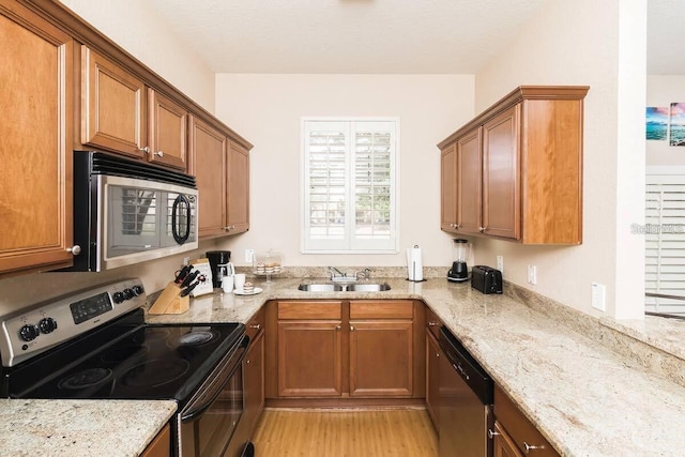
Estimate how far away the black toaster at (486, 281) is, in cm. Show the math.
Opposite edges: (470, 279), (502, 279)
Physical span across the line of sight ~ 23.7 cm
Apparent span = 502 - 470 = 32 px
Focal length ~ 350 px
Distance = focal length * physical span / apparent span = 350 * 23.7 / 32 = 259.2 cm
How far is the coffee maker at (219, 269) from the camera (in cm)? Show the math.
Opposite edges: (218, 250), (218, 288)
Physical span across the line of sight ~ 30.8 cm
Apparent span = 288 - 250 = 38 px
Distance = focal length * physical span / apparent span = 350 * 30.8 / 38 = 283.7 cm
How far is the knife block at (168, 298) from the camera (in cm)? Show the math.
Opposite edges: (149, 308), (189, 308)
Physical span across the line of sight ~ 23.7 cm
Apparent span = 189 - 149 = 40 px
Distance = focal length * physical span / apparent span = 350 * 23.7 / 40 = 207.4 cm
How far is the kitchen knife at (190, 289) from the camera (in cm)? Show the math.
Opposite edges: (179, 294), (199, 282)
Physical span across the line of sight ~ 13.8 cm
Apparent span = sqrt((199 - 179)**2 + (294 - 282)**2) = 23 px
Distance = focal length * physical span / apparent span = 350 * 13.8 / 23 = 210.0 cm
